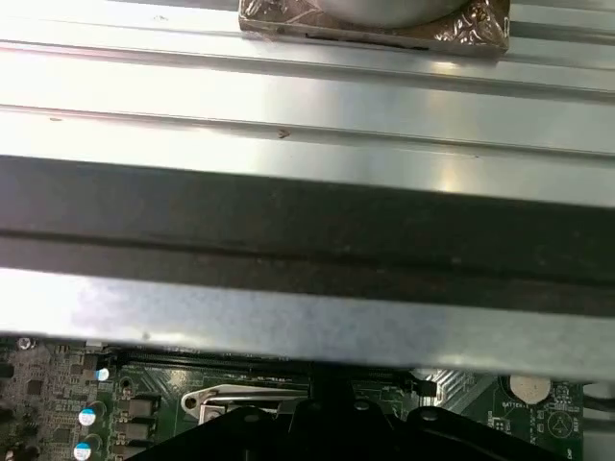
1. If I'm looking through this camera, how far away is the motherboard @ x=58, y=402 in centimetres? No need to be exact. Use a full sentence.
The depth of the motherboard @ x=58, y=402 is 18 cm.
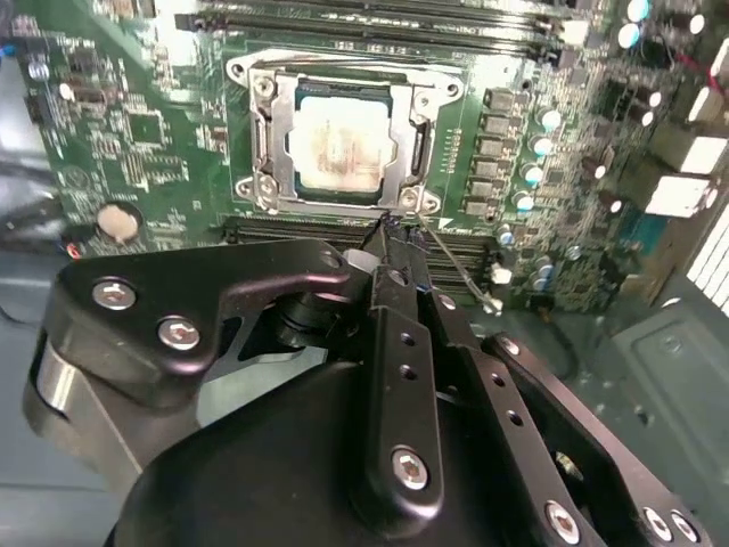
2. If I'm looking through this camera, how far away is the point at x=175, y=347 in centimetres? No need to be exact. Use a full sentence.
The depth of the point at x=175, y=347 is 7 cm.
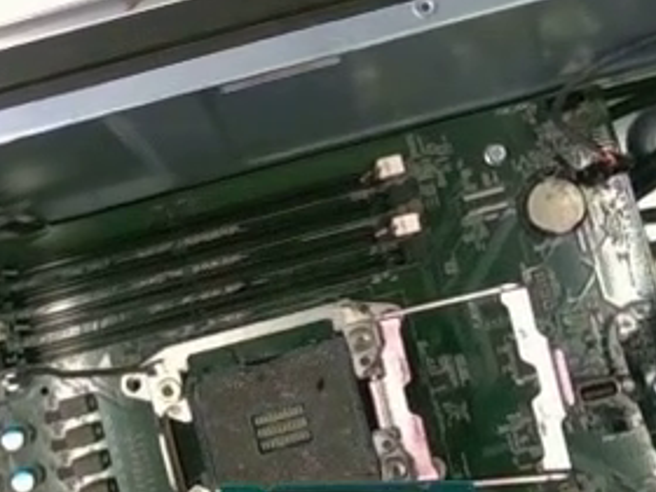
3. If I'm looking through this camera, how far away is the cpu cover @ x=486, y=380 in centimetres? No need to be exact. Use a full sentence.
The depth of the cpu cover @ x=486, y=380 is 33 cm.
